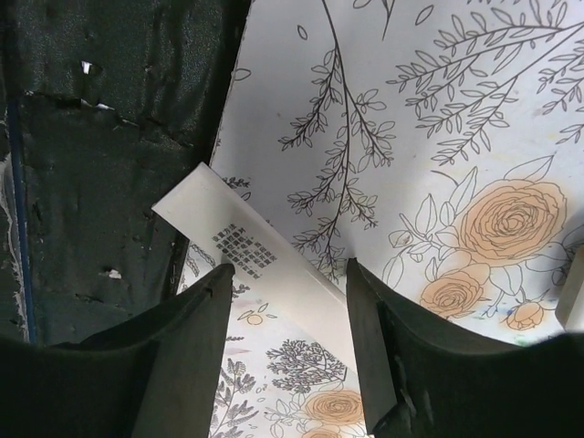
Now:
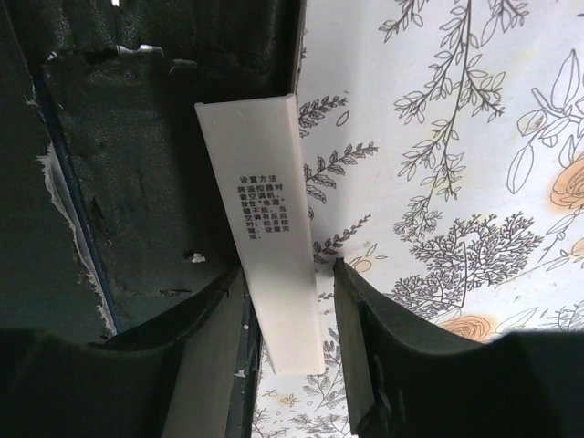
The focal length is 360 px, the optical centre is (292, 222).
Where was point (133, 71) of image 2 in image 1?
[89, 120]
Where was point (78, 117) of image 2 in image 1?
[38, 139]
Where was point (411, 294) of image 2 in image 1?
[298, 356]
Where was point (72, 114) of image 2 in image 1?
[34, 136]
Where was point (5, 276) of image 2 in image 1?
out of view
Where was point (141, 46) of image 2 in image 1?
[99, 105]
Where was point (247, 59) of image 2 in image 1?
[178, 134]
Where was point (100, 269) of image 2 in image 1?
[27, 261]
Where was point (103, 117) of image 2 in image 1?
[58, 145]
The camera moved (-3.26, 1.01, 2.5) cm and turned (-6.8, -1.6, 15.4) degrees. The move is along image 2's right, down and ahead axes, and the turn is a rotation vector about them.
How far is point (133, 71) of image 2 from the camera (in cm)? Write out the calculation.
Match in image 1: (89, 120)
Lens distortion: small
With the camera's turn undone = (89, 120) rotated by (6.8, 1.6, -15.4) degrees = (70, 133)
Shift in x = 70 − 133 = -63 px
Pixels from centre = 70 − 292 = -222 px
Depth = (focal length × move right − pixels from centre × move ahead) / shift = (360 × (-3.26) − (-222) × 2.5) / (-63) = (-1173.6 − (-555)) / (-63) = -618.6 / (-63) = 9.8 cm
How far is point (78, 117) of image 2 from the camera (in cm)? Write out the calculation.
Match in image 1: (38, 139)
Lens distortion: small
With the camera's turn undone = (38, 139) rotated by (6.8, 1.6, -15.4) degrees = (29, 166)
Shift in x = 29 − 78 = -49 px
Pixels from centre = 29 − 292 = -263 px
Depth = (focal length × move right − pixels from centre × move ahead) / shift = (360 × (-3.26) − (-263) × 2.5) / (-49) = (-1173.6 − (-657.5)) / (-49) = -516.1 / (-49) = 10.5 cm
